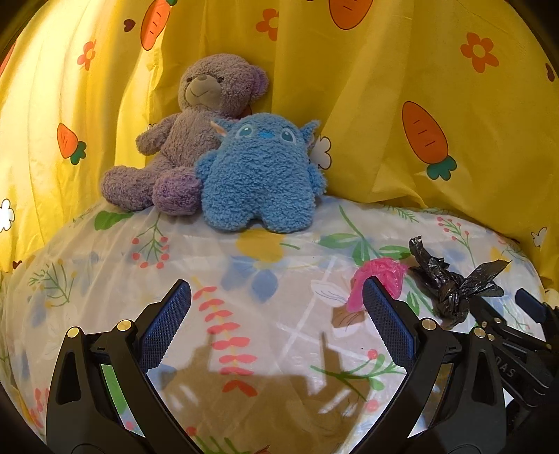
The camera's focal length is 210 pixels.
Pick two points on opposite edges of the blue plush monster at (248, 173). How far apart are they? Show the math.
Physical size ≈ 19.2 cm
Edge pixels: (195, 173), (321, 173)
Size in pixels = 321 − 195 = 126 px
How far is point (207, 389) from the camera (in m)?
0.13
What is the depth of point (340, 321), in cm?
19.3
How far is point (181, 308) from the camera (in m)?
0.10
